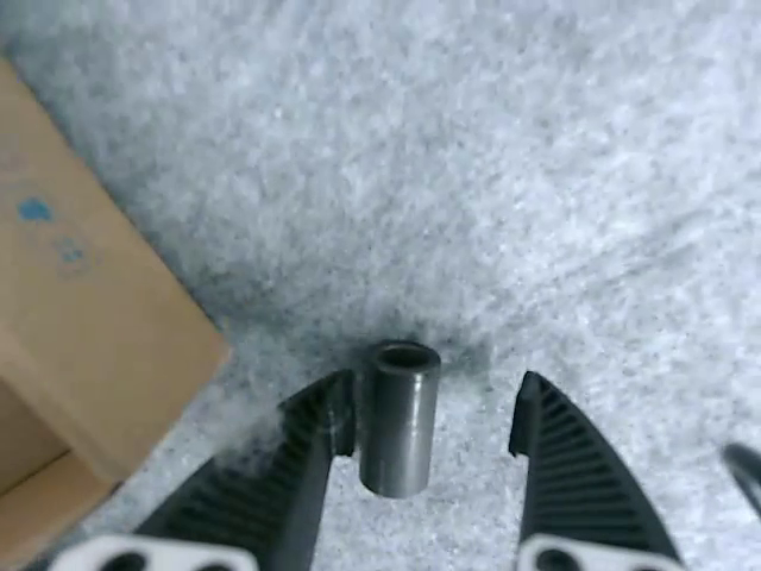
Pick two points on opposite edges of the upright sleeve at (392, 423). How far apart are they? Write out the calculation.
True size ≈ 3.7 cm
Edge pixels: (385, 497), (401, 342)
Size in the image = √((401 - 385)² + (497 - 342)²) = 156 px
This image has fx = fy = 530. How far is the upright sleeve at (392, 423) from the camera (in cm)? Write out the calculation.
Depth = focal length · true size / size in the image = 530 · 3.7 / 156 = 12.6 cm
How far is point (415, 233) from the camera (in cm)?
12.9
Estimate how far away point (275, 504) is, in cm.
8.5
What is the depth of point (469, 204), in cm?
12.6
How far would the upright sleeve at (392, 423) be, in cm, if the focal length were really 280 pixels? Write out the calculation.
Depth = focal length · true size / size in the image = 280 · 3.7 / 156 = 6.6 cm
